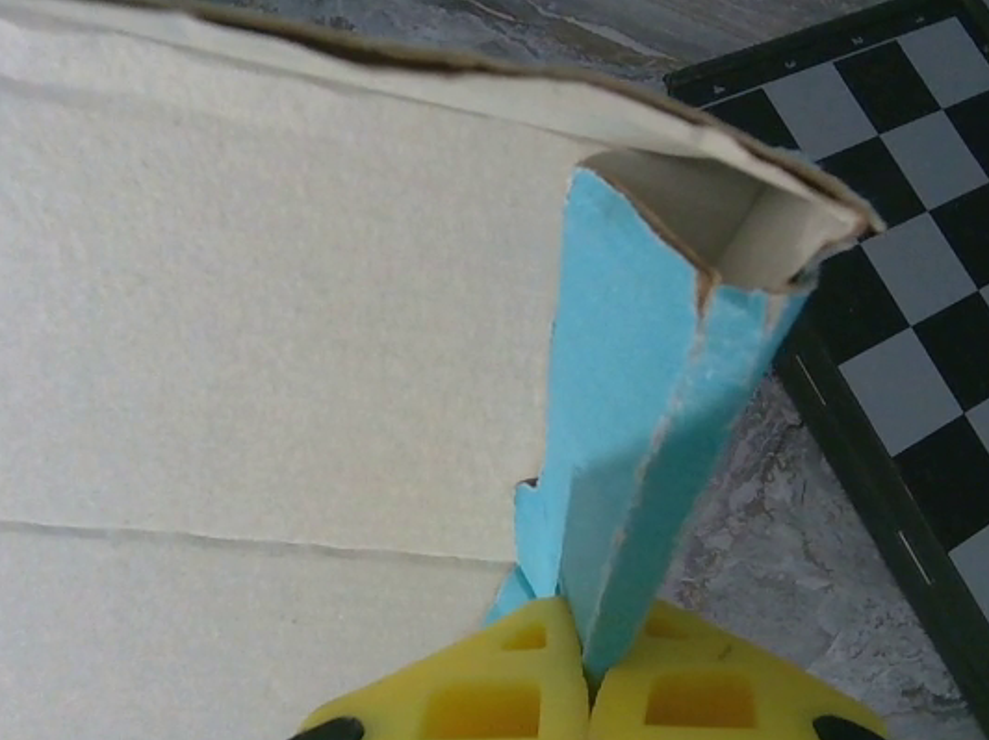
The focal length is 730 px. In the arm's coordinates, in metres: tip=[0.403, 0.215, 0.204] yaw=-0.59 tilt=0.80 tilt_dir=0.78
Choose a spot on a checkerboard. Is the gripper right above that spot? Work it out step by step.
Checkerboard: at (986, 382)
Going straight down, the gripper lands at: (495, 629)
Offset right in the picture ≈ 0.196 m
Offset up in the picture ≈ 0.089 m
Picture right, in the arm's axes = (cos(yaw), sin(yaw)) = (cos(-0.59), sin(-0.59)) = (0.831, -0.556)
Picture up, in the arm's axes = (-sin(yaw), cos(yaw)) = (0.556, 0.831)
Move = offset right * picture right + offset up * picture up = 0.196 * (0.831, -0.556) + 0.089 * (0.556, 0.831) = (0.212, -0.035) m
Target = tip + move = (0.403, 0.215) + (0.212, -0.035) = (0.615, 0.180) m
Length of the move = sqrt(0.212^2 + (-0.035)^2) = 0.215 m
Lined up (within 0.02 m)? 0.215 >= 0.02, so no
